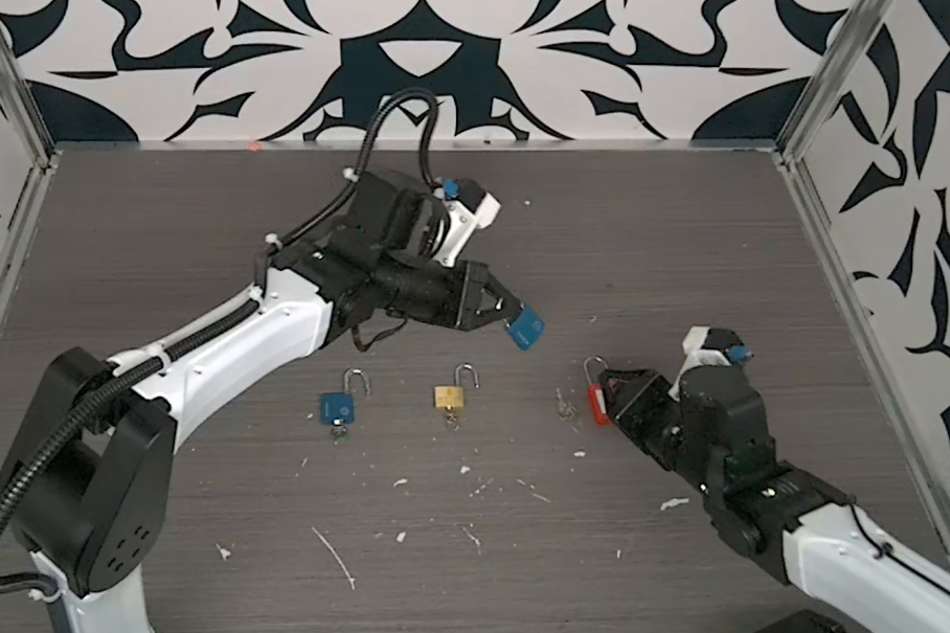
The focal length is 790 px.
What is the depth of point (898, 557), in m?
0.55
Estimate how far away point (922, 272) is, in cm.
100.0
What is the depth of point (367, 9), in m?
1.10
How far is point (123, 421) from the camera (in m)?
0.47
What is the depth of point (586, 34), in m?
1.14
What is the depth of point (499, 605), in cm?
82.7
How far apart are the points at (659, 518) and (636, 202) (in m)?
0.50
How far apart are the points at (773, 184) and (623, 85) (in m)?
0.28
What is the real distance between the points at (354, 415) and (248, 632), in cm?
25.6
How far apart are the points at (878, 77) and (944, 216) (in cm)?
23.2
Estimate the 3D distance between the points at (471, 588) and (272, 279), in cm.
43.7
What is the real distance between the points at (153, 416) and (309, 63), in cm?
78.7
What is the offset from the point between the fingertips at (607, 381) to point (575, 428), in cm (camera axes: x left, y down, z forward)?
1.9, 6.8, 6.3
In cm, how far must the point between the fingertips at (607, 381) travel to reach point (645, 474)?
12.8
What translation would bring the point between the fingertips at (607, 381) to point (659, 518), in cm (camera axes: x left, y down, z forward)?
-5.8, 15.2, -0.1
